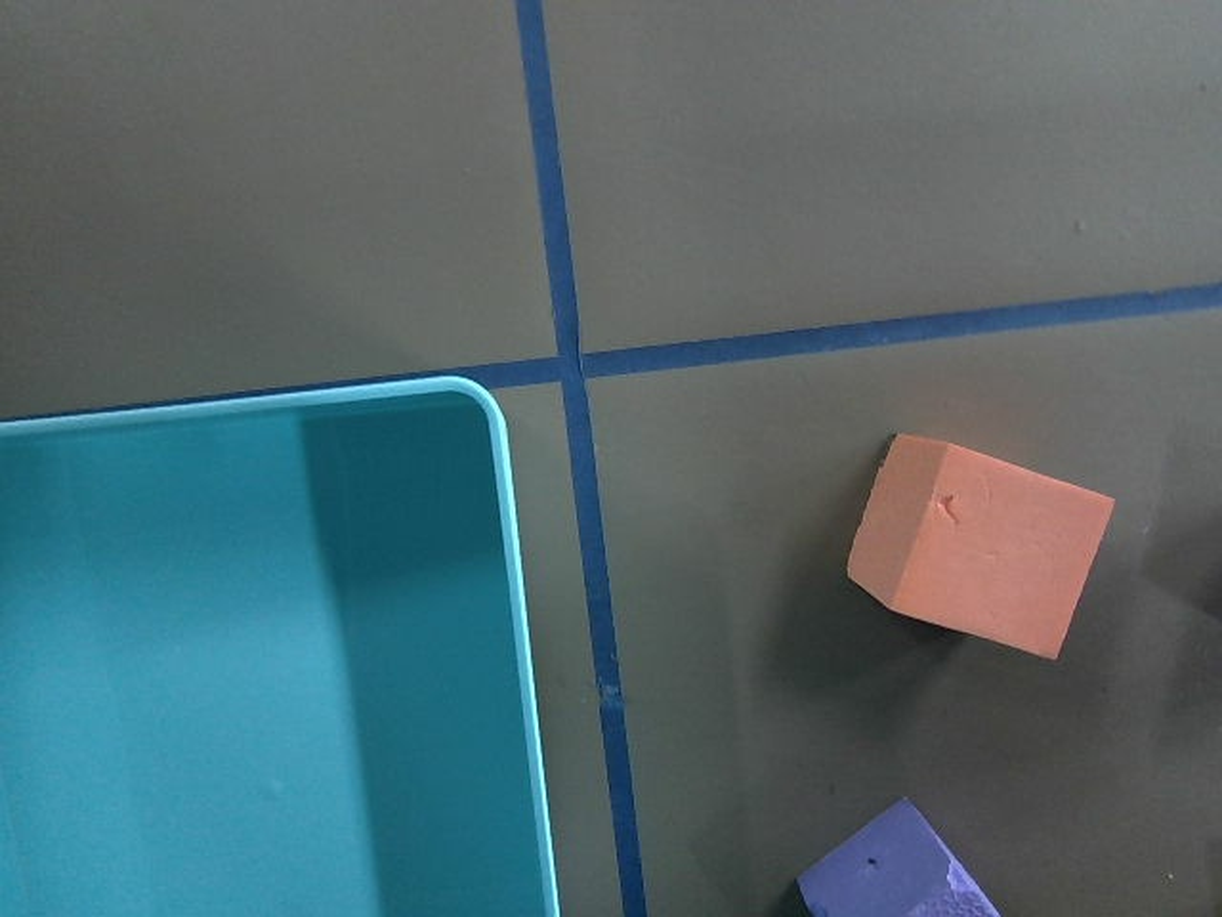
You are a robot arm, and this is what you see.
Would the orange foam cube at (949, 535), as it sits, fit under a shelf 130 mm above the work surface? Yes.
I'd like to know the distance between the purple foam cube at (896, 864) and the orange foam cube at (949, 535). About 142 mm.
